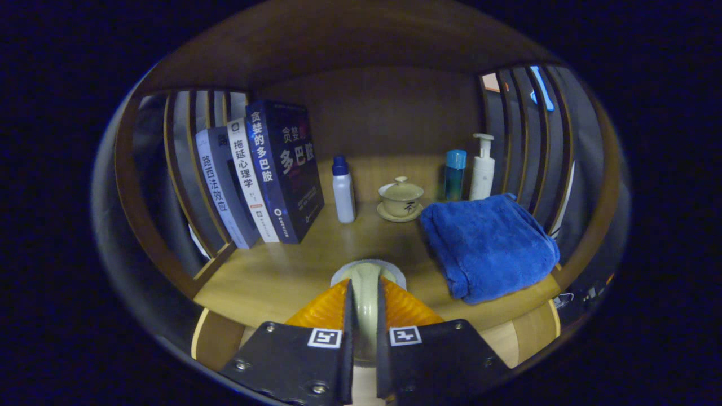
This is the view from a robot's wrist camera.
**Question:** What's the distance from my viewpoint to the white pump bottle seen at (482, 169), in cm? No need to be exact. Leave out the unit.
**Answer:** 29

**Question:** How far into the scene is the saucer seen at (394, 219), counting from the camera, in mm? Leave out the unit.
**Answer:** 323

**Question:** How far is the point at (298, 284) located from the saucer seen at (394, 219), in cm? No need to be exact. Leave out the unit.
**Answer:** 20

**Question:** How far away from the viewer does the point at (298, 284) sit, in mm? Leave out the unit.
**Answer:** 211

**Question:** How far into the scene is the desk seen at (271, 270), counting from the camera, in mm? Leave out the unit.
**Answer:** 234

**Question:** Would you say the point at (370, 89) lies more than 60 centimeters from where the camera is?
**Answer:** no

